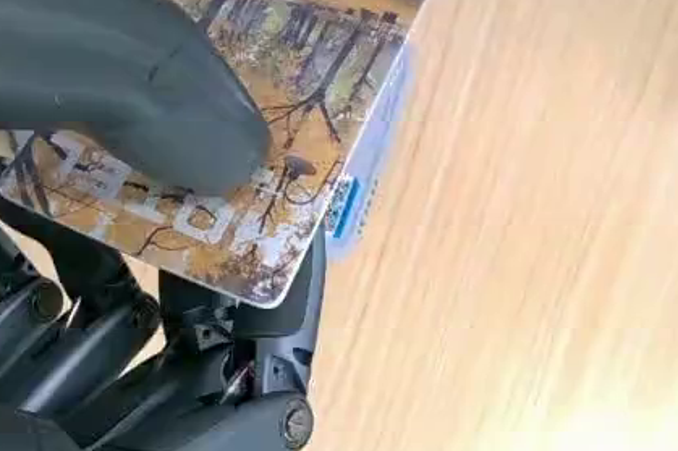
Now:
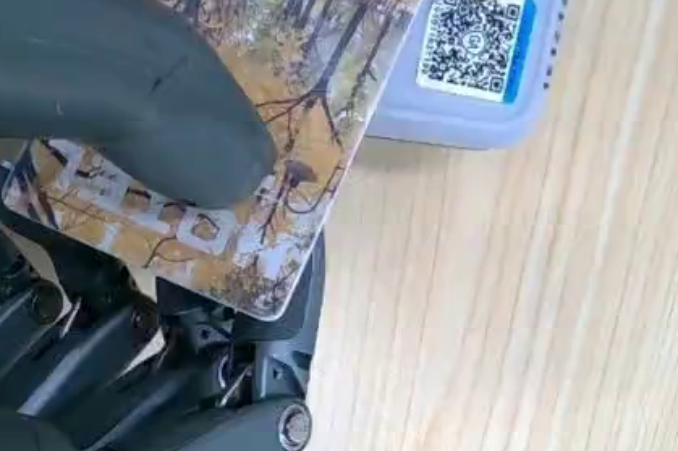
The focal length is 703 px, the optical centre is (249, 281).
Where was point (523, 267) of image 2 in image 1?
[343, 343]
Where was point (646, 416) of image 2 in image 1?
out of view
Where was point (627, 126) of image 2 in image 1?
[417, 259]
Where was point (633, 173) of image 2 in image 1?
[418, 291]
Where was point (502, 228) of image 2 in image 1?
[333, 313]
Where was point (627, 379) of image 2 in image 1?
[403, 436]
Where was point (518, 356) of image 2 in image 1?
[333, 407]
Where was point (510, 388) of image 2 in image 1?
[325, 431]
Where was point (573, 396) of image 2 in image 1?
[366, 444]
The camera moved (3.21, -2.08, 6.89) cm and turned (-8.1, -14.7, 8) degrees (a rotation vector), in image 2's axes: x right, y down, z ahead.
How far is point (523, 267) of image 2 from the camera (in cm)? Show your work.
Same point in image 1: (343, 343)
Lens distortion: small
Corrected for the turn = (343, 343) rotated by (8.1, 14.7, -8) degrees = (538, 216)
Parallax in y = 216 − 267 = -51 px
Pixels from centre = 216 − 281 = -65 px
Depth = (focal length × move down − pixels from centre × move ahead) ÷ parallax = (703 × (-2.08) − (-65) × 6.89) ÷ (-51) = (-1462.24 − (-447.85)) ÷ (-51) = -1014.39 ÷ (-51) = 19.9 cm
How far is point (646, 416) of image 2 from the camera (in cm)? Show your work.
Same point in image 1: out of view, so can't triangulate
Estimated depth ≈ 23.1 cm
